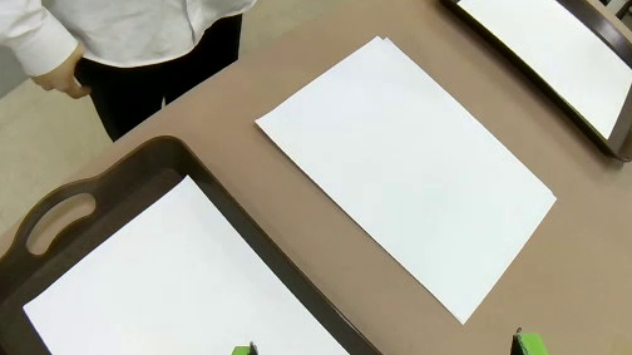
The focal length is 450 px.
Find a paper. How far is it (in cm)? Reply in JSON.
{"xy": [383, 139], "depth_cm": 49.7}
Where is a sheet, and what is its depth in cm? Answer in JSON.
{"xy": [583, 70], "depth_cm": 63.9}
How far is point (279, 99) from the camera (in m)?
0.484
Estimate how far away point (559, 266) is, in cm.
49.4
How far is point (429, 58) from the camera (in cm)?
56.5
